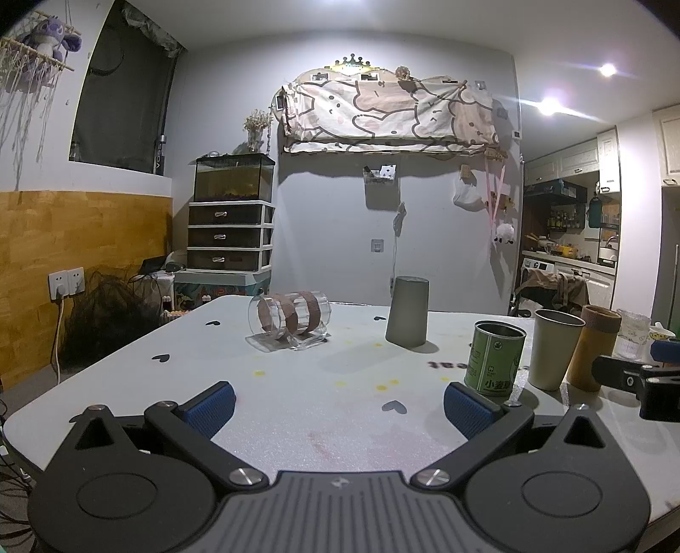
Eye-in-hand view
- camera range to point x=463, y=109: 1162 mm
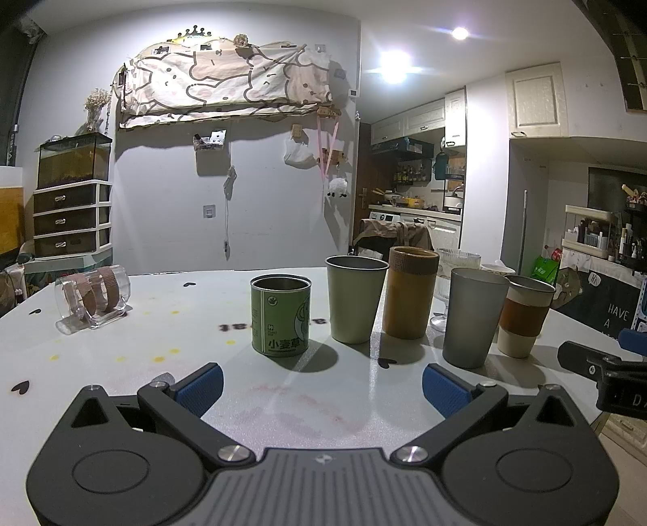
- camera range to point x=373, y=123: 3322 mm
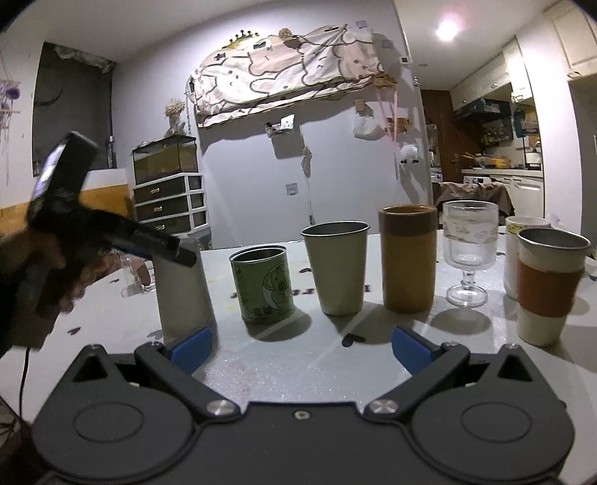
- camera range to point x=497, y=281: 356 mm
